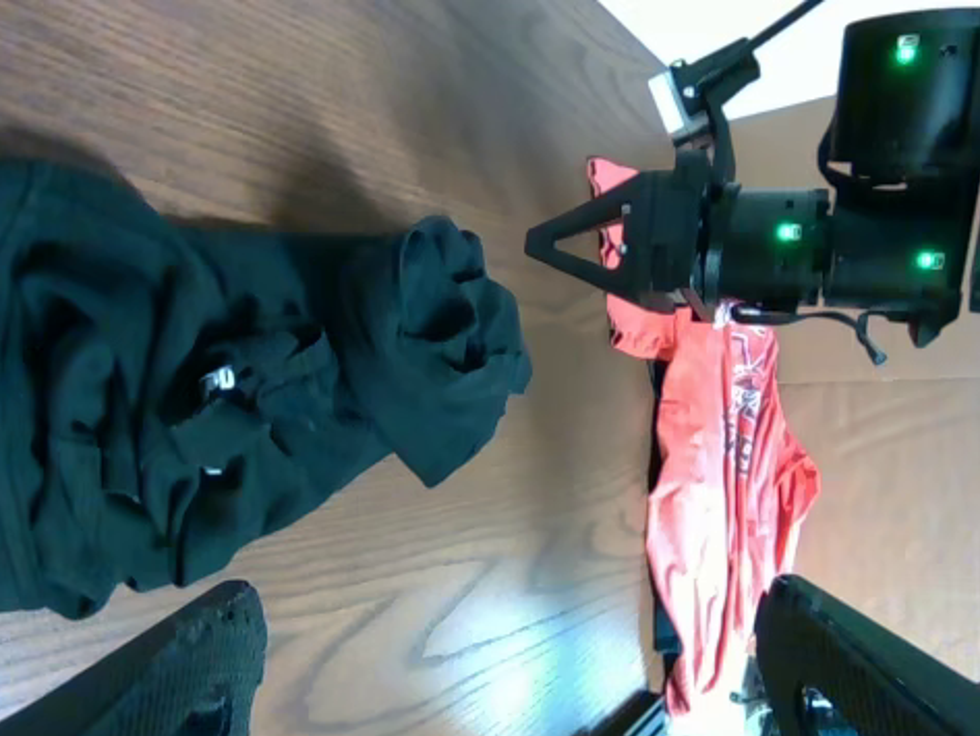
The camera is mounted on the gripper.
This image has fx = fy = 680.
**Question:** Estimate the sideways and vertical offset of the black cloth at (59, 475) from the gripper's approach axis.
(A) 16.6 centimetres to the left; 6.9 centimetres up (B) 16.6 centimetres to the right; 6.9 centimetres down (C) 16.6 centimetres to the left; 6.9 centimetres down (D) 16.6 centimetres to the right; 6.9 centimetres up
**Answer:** (C) 16.6 centimetres to the left; 6.9 centimetres down

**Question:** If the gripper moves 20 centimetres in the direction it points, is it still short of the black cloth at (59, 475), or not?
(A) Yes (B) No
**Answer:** (B) No

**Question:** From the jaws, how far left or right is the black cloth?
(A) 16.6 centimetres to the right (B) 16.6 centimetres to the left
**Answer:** (B) 16.6 centimetres to the left

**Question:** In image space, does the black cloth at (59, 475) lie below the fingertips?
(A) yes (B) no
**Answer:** (B) no

